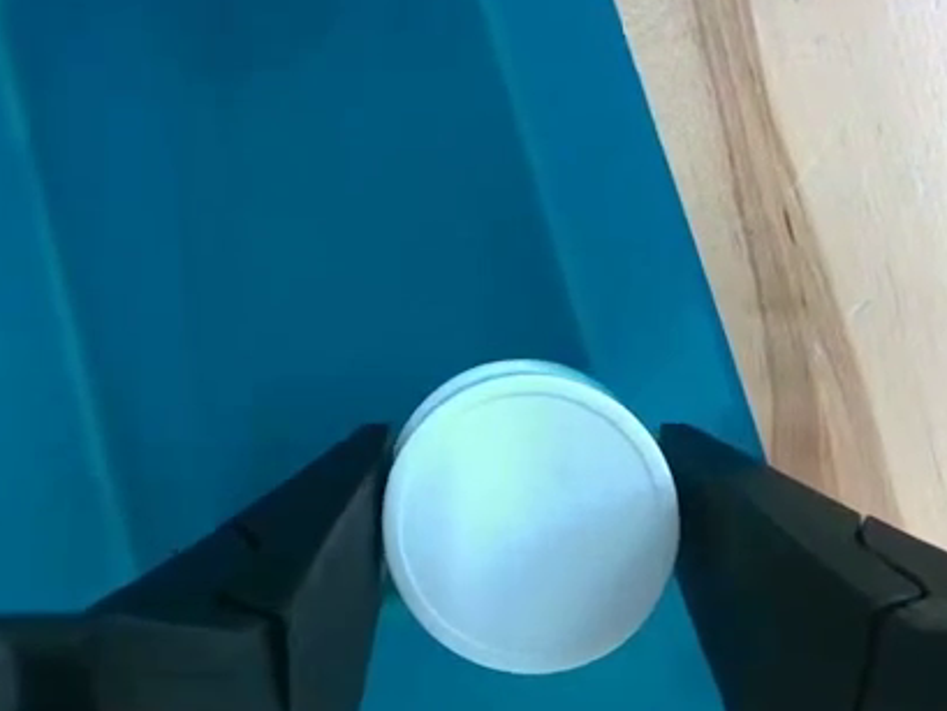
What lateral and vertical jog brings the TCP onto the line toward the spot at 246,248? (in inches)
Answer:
2.4in left / 0.6in up
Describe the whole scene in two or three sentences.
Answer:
Two black gripper fingers hold a round object with a flat, whitish top, seen from above. Behind it is a blue surface that fills most of the view, with a light wooden surface showing at the right.
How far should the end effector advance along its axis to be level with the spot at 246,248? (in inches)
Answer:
2.5in
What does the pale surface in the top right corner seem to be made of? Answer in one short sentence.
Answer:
It seems to be made of light wood with a darker streak of grain.
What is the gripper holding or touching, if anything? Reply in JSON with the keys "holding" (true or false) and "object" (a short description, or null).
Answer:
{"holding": true, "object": "round object with a flat white top"}
